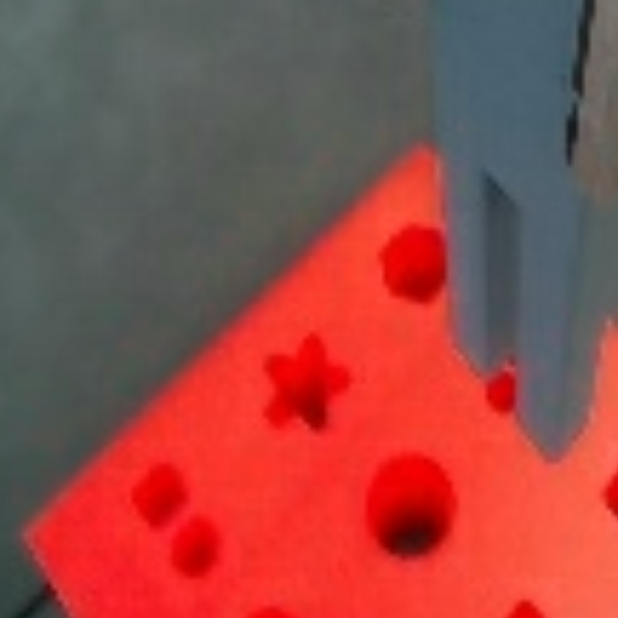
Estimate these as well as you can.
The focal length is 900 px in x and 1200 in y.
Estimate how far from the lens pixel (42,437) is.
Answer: 0.429 m
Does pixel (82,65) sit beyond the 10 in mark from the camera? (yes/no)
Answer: yes
